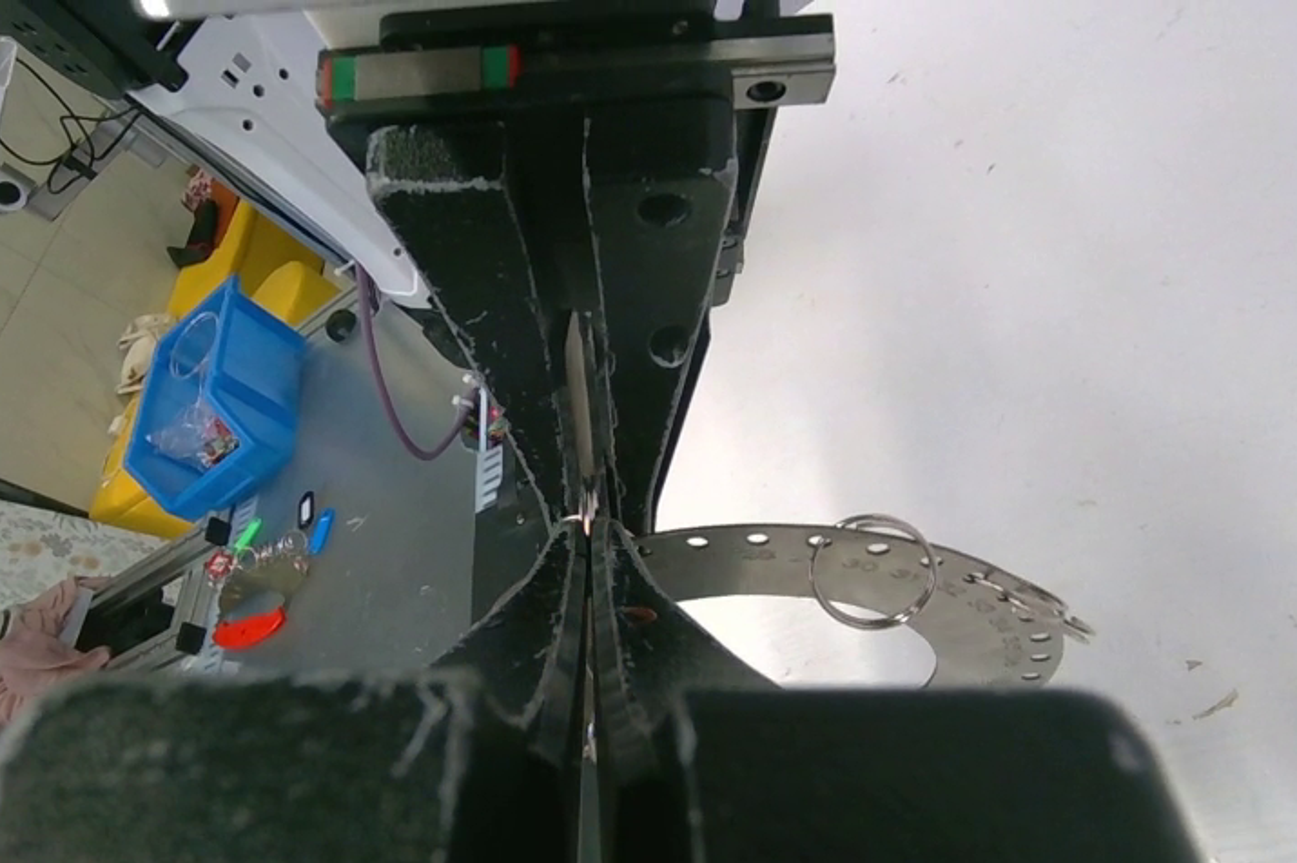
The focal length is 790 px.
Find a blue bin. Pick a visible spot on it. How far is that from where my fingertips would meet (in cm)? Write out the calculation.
Where the fingertips would meet: pixel (591, 536), depth ≈ 14.9 cm
Blue bin: pixel (242, 345), depth ≈ 86.9 cm
Forward = object depth − fingertip depth = 86.9 − 14.9 = 72.0 cm
Right of the fingertips ≈ -39.5 cm
Down from the fingertips ≈ -12.6 cm
Distance = √(forward² + right² + down²) = √(72.0² + (-39.5)² + (-12.6)²) = 83.1 cm
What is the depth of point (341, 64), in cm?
11.5
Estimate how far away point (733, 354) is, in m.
0.532
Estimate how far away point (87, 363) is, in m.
2.684
